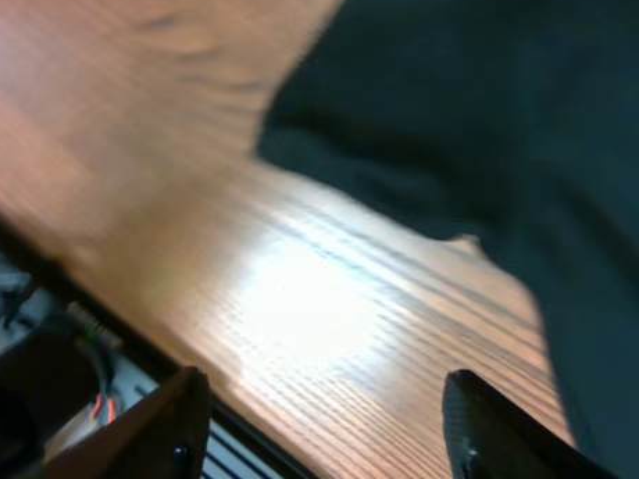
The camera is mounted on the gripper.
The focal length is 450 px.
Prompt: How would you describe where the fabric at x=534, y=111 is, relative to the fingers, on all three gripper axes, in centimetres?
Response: The fabric at x=534, y=111 is 9.6 centimetres right, 3.3 centimetres up and 14.1 centimetres forward.

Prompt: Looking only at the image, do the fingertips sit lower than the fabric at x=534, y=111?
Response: Yes.

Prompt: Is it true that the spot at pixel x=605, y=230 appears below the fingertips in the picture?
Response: No.

